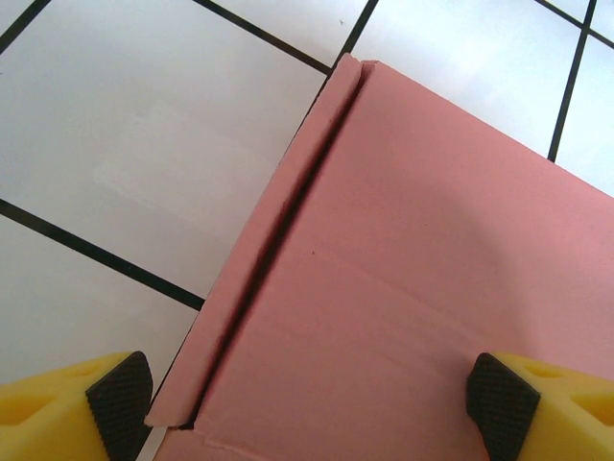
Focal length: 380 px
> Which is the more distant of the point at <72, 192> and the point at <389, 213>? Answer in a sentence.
It would be the point at <72, 192>.
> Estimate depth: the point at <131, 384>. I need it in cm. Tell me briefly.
Somewhere near 8.7 centimetres.
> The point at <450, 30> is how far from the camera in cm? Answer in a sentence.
I'd estimate 16.5 centimetres.
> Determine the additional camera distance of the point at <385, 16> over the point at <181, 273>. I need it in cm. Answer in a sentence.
The gap is 4.1 centimetres.
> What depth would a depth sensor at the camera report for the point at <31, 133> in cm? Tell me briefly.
11.8 centimetres or so.
